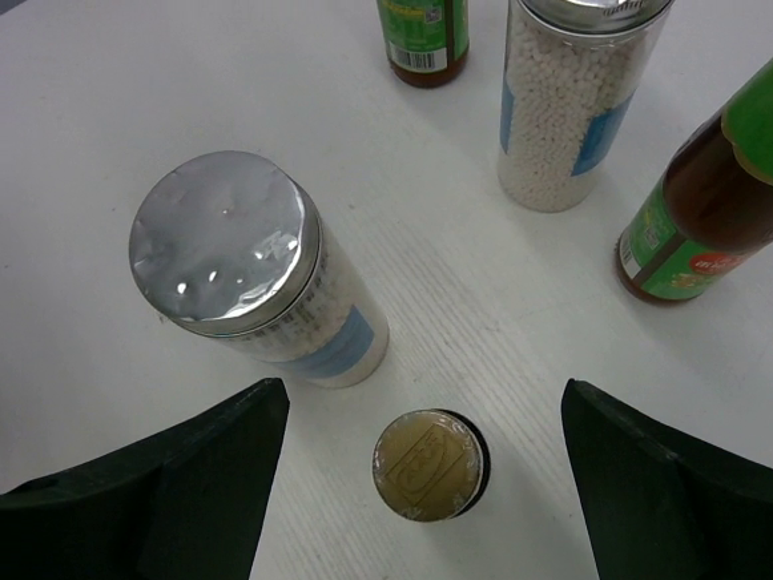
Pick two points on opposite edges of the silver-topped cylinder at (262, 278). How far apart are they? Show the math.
Real span ≈ 5.3 cm
Opposite edges: (234, 347), (300, 188)
Span in the image = sqrt((300 - 234)^2 + (347 - 188)^2) = 172 px
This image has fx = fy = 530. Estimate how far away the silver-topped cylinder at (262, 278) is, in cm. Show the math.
Depth = focal length * real span / span in the image = 530 * 5.3 / 172 = 16.3 cm
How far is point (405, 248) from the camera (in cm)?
30.5
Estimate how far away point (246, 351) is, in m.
0.183
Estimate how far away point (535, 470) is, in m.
0.269
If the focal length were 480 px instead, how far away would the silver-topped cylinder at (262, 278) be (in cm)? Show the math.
Depth = focal length * real span / span in the image = 480 * 5.3 / 172 = 14.8 cm
